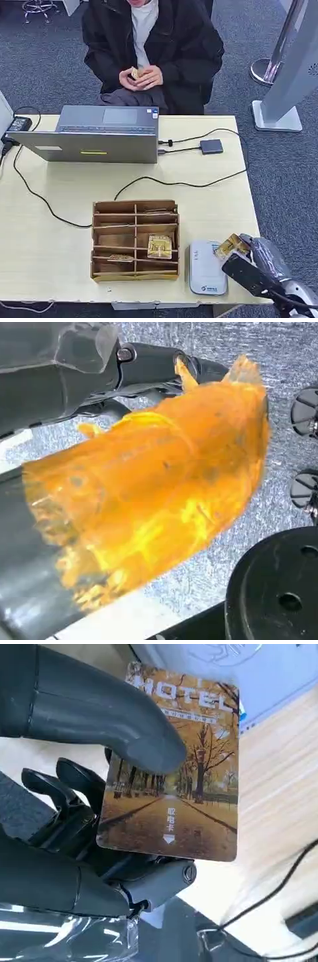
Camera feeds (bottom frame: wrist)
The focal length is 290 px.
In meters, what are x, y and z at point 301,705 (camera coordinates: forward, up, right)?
(0.222, 0.078, 0.114)

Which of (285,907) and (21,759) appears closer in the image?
(21,759)

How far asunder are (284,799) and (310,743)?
0.065 m

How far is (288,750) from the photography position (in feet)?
0.820

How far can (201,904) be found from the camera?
1.296 feet

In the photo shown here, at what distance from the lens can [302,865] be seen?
14.95 inches

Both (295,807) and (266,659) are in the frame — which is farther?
(295,807)

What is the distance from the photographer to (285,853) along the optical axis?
0.356m

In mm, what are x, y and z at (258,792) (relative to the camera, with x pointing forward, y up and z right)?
(278, 11, 98)

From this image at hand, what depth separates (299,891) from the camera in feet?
1.406

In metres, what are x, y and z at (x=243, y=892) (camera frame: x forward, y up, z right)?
(0.397, -0.126, 0.118)

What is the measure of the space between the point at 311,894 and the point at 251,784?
0.281 m

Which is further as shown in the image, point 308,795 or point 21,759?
point 308,795

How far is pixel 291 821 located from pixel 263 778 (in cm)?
8.3

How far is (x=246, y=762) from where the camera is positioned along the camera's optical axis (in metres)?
0.250

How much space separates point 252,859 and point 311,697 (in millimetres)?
201

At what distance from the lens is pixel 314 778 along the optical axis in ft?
0.916

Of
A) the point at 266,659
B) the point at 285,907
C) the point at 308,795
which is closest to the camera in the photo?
the point at 266,659

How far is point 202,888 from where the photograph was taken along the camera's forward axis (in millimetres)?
372

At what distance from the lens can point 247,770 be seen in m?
0.257

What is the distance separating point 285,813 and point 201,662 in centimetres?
19.8

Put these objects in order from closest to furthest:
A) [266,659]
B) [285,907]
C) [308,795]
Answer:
[266,659], [308,795], [285,907]

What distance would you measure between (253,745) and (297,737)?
0.040 meters
